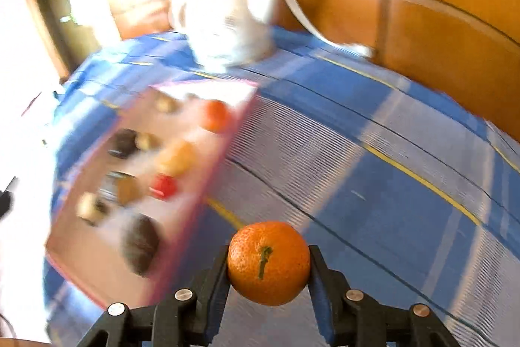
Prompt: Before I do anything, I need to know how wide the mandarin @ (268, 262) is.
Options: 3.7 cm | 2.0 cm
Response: 3.7 cm

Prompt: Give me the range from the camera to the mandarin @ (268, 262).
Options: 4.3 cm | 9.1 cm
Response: 9.1 cm

